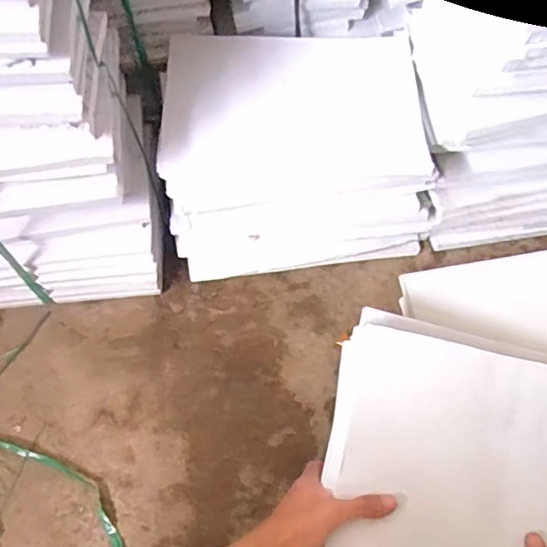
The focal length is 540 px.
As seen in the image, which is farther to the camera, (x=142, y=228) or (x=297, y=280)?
(x=297, y=280)

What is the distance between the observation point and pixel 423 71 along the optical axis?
1.945 feet

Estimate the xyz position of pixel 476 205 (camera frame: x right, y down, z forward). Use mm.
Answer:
(234, -78, 616)

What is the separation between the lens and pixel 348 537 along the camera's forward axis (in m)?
0.422

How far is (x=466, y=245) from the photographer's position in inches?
25.80

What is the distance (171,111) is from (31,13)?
20.6cm

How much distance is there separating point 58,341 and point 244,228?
0.244 metres

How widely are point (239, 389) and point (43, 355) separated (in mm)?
218

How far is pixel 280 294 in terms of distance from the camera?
63.3 cm

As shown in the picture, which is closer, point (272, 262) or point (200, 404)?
point (200, 404)

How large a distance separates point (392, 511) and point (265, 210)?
0.309 m

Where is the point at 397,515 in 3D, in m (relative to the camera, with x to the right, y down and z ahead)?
(0.100, 0.195, 0.433)

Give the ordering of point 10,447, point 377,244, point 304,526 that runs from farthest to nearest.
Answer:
1. point 377,244
2. point 10,447
3. point 304,526

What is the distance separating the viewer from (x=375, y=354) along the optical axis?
1.548ft

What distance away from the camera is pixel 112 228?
0.571 m

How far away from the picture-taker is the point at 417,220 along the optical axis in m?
0.602

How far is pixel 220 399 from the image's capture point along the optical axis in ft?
1.861

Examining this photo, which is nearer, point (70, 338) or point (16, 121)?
point (16, 121)

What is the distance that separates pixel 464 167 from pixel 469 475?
31.4 centimetres

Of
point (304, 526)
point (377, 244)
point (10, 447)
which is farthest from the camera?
point (377, 244)

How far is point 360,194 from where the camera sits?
1.887ft

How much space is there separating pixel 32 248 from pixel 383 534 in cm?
43.1

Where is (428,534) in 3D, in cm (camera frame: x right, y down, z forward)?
(12.4, 21.0, 42.9)
